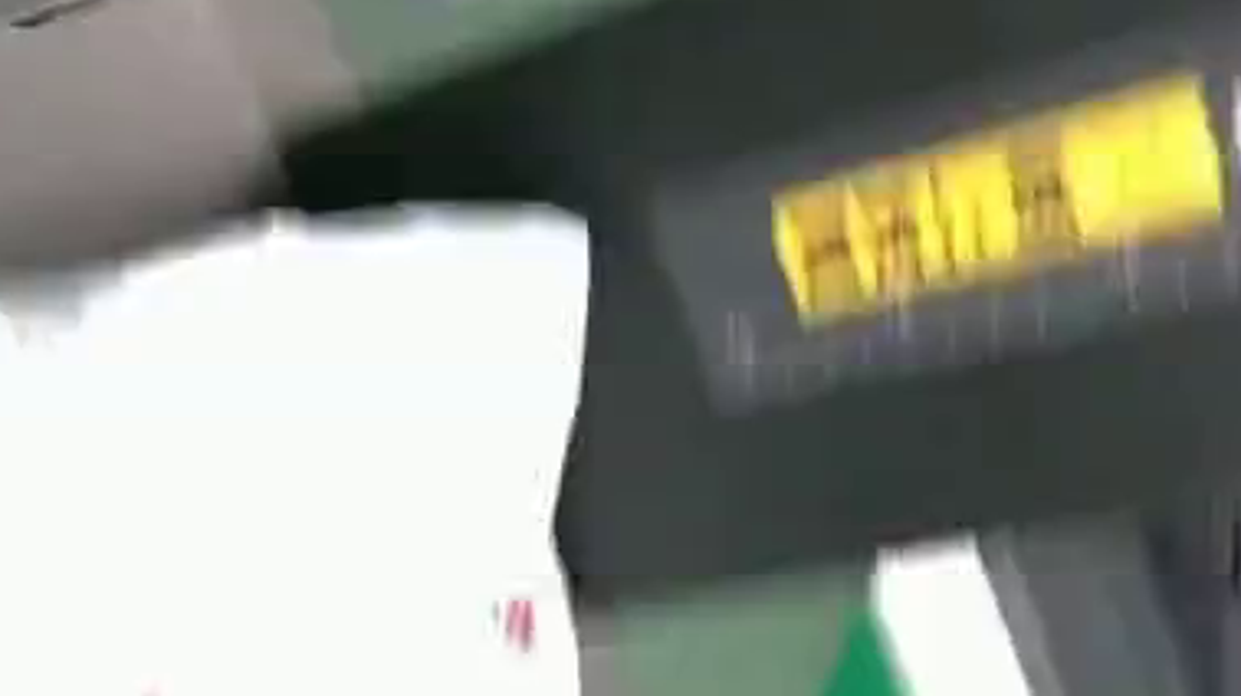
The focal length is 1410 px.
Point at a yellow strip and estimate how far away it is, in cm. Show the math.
Position in the image: (1032, 195)
Edges: (782, 270), (1217, 144)
Size in the image = √((1217 - 782)² + (270 - 144)²) = 453 px
Real size ≈ 8.7 cm
Depth = focal length · real size / size in the image = 1410 · 8.7 / 453 = 27.1 cm
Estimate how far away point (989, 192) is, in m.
0.27
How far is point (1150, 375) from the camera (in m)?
0.27
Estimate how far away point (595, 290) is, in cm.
30.9
